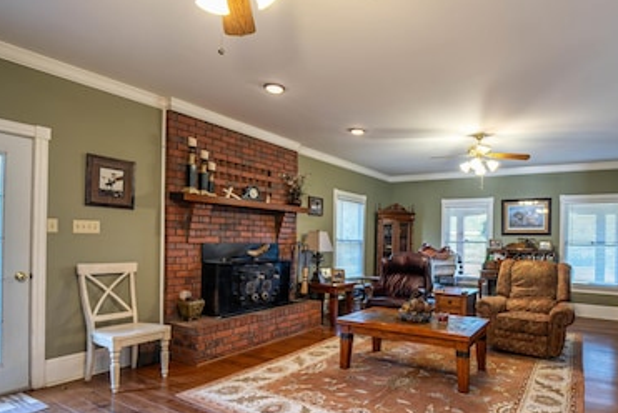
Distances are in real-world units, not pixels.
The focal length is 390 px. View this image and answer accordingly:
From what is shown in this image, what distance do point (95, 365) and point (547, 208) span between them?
20.8 ft

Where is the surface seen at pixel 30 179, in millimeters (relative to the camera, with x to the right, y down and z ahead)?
(-2026, -172, 3520)

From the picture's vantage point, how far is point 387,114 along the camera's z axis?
13.3 feet

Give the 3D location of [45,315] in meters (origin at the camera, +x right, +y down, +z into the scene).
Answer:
(-1.99, 0.90, 3.52)

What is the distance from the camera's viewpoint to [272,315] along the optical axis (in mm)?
4601

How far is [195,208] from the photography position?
14.6 feet

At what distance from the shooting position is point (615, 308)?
5.05m

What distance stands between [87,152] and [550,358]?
4.72 m

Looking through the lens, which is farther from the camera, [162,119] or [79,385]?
[162,119]

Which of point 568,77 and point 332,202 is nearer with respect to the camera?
point 568,77

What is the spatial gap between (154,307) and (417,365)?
266 centimetres

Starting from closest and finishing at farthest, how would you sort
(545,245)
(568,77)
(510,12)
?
(510,12)
(568,77)
(545,245)

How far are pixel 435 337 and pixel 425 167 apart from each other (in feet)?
14.2

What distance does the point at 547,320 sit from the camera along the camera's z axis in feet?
11.1

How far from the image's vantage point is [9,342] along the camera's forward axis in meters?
3.37

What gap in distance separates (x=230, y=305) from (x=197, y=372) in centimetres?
85

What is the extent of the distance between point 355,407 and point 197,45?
2779 mm

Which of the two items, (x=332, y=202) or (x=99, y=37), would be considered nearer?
(x=99, y=37)

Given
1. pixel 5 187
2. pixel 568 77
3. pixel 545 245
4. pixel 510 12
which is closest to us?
pixel 510 12

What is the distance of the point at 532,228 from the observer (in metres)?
5.96

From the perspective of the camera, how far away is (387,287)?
212 inches

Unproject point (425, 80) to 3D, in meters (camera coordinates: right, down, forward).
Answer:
(1.00, -1.03, 3.15)

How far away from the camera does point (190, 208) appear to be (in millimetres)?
4417
